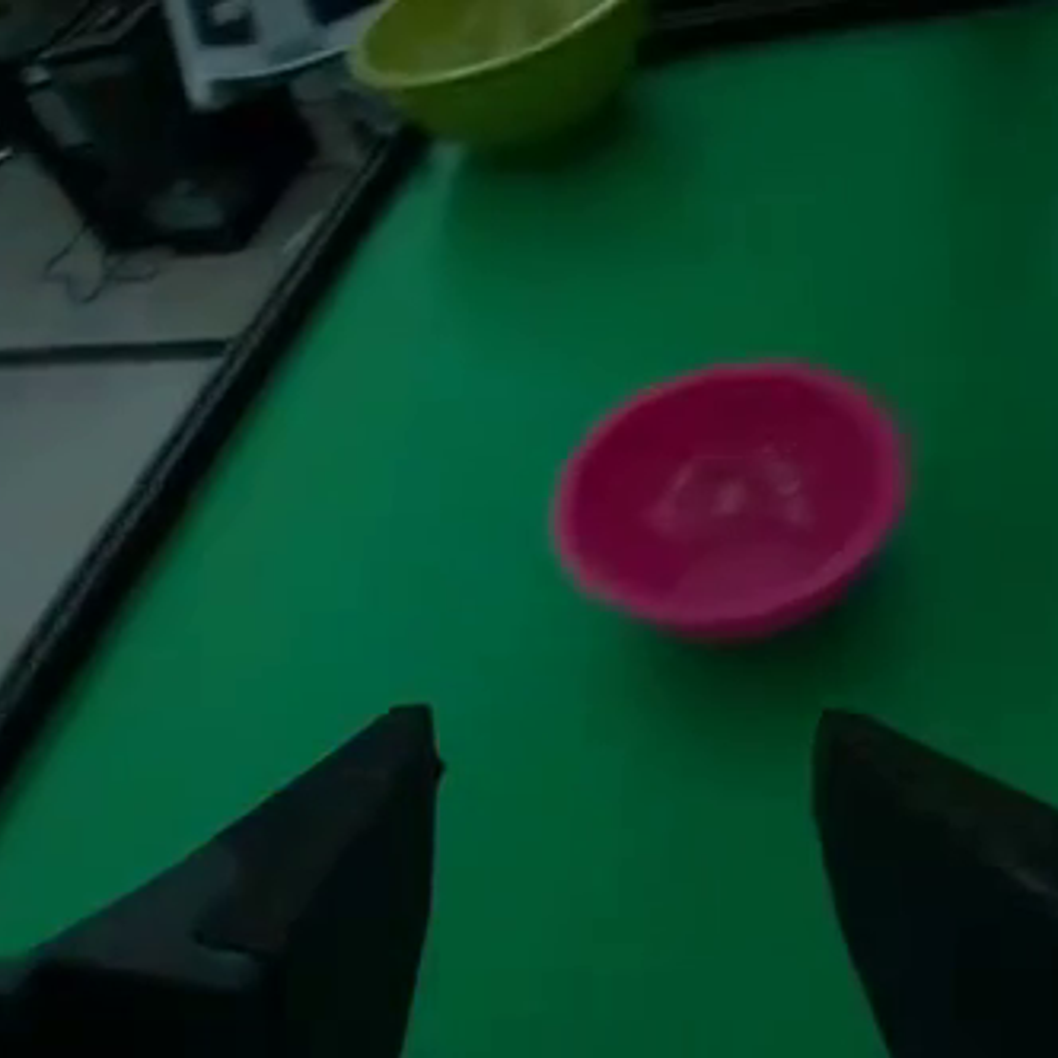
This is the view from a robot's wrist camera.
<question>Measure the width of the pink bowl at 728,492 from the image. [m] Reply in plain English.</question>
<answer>The real-world width of the pink bowl at 728,492 is close to 0.119 m.</answer>
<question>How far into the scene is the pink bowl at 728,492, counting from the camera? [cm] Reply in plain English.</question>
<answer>The pink bowl at 728,492 lies at roughly 39.6 cm from the camera.</answer>
